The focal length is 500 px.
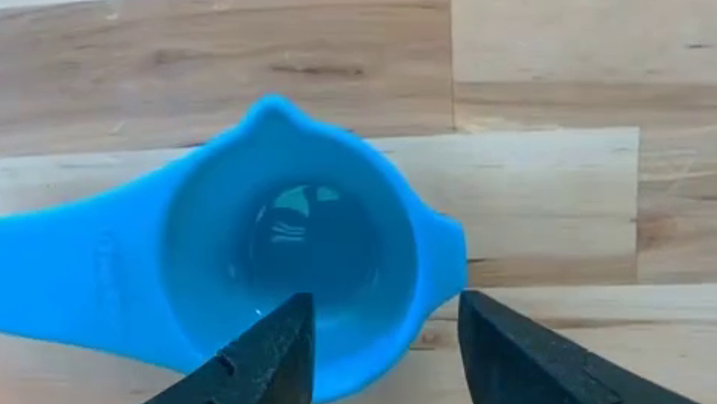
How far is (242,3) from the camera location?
141mm

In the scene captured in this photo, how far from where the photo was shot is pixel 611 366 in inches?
2.81

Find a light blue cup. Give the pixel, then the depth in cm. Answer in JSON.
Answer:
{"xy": [291, 281], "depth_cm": 14.2}

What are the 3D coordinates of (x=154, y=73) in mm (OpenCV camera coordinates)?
(-60, -38, 145)

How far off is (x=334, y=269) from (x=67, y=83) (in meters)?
0.098

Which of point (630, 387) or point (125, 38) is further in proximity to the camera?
point (125, 38)

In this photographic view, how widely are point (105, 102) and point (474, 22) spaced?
109mm

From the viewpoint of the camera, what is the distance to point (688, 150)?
5.29 inches

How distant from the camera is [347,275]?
0.141 meters

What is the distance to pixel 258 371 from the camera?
0.218 feet

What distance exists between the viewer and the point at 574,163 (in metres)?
0.137

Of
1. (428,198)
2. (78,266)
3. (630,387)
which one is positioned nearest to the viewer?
(630,387)

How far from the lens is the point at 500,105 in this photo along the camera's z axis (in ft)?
0.452

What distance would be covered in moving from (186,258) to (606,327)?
11.7 cm

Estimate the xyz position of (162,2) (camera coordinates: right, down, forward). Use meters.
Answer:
(-0.057, -0.057, 0.143)

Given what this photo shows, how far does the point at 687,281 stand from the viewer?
5.40 inches

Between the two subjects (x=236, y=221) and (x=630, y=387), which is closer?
(x=630, y=387)

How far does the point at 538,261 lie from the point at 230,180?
0.287 feet
